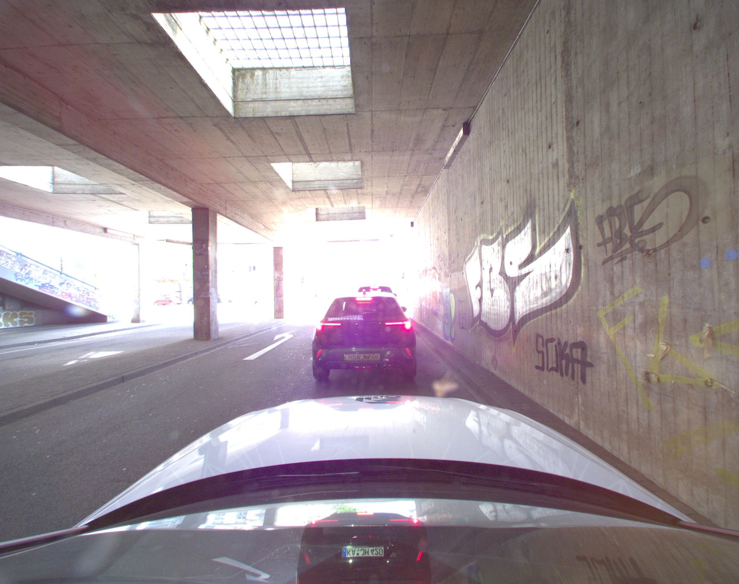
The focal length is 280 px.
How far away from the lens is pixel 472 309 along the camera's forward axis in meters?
5.77

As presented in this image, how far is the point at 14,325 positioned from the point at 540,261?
2127 centimetres

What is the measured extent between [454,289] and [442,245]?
67.5 inches

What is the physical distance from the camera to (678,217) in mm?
1859

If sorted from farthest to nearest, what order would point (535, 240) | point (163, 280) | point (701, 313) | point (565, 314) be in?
point (163, 280)
point (535, 240)
point (565, 314)
point (701, 313)

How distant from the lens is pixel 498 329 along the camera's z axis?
454cm

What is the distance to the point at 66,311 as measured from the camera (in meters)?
14.7

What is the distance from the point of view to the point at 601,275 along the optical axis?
2487 millimetres

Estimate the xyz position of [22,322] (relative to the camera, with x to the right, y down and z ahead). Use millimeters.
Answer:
(-16895, 1523, 13284)

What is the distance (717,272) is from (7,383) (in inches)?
357

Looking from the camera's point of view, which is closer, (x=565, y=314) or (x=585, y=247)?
(x=585, y=247)

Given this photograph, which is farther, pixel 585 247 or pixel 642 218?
pixel 585 247

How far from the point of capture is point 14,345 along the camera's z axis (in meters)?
9.32

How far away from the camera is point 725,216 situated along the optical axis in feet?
5.29

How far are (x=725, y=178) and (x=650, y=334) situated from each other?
107 cm

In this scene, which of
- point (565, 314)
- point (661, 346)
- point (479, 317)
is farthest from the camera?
point (479, 317)

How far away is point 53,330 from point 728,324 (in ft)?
65.8

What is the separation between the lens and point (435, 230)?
29.4ft

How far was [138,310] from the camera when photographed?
51.2 ft

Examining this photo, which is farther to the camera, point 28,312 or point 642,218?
point 28,312

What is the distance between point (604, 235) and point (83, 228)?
733 inches

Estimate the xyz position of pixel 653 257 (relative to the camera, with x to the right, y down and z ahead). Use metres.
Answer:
(2.05, -0.24, 2.03)

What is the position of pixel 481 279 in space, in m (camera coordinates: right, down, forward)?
(2.01, -0.20, 5.21)
